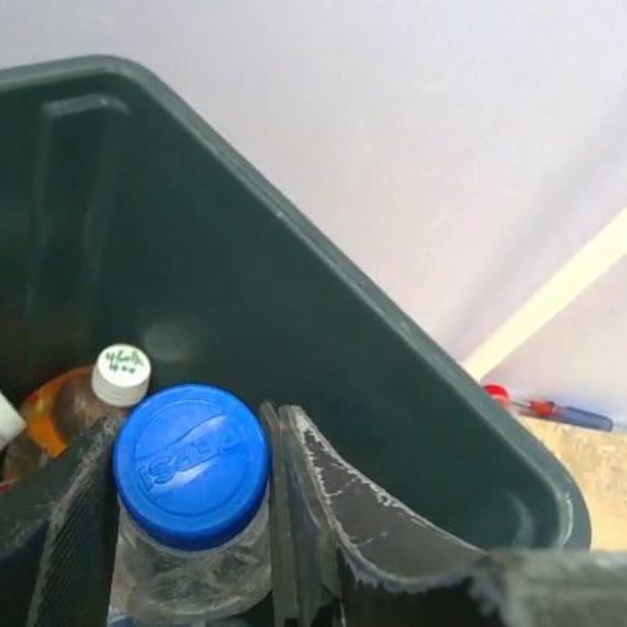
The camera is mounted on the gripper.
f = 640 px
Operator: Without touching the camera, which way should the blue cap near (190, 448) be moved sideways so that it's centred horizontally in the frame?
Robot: right
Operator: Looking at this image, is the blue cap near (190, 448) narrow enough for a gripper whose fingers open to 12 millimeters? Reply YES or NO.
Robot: NO
